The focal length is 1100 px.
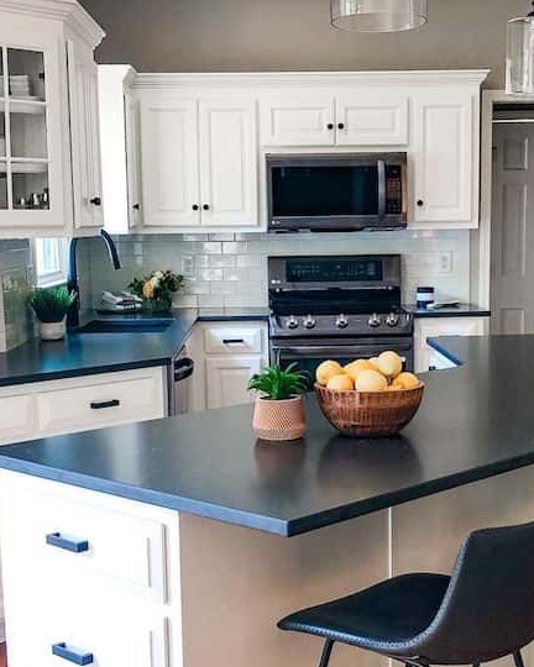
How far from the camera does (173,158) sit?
20.1ft

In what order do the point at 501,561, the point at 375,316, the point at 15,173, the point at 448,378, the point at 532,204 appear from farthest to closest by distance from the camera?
1. the point at 532,204
2. the point at 375,316
3. the point at 15,173
4. the point at 448,378
5. the point at 501,561

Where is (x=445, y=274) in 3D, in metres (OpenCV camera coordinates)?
(1.06, -0.35, 6.48)

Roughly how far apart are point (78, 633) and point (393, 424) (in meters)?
0.83

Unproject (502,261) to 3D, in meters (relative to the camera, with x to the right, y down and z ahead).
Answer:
(1.58, -0.49, 7.35)

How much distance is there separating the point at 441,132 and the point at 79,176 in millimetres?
2391

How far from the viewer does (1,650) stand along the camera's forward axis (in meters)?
3.67

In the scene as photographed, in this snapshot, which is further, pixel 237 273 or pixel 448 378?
pixel 237 273

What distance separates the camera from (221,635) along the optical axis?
2.10 metres

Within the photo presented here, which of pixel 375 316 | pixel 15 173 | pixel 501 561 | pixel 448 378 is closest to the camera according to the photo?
pixel 501 561

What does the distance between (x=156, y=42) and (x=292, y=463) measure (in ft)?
15.1

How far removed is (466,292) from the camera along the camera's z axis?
645cm

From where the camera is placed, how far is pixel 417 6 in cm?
229

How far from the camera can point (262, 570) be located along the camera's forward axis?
2175 millimetres

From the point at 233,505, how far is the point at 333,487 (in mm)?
231

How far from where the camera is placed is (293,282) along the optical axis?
21.0 feet

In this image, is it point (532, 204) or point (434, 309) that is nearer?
point (434, 309)

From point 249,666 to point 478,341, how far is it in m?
2.39

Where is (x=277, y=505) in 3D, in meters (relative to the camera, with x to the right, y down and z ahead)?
(0.02, 0.30, 1.91)

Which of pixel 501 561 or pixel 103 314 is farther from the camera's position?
pixel 103 314

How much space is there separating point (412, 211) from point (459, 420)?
359 centimetres

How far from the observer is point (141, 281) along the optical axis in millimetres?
6413

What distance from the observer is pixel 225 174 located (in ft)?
20.1
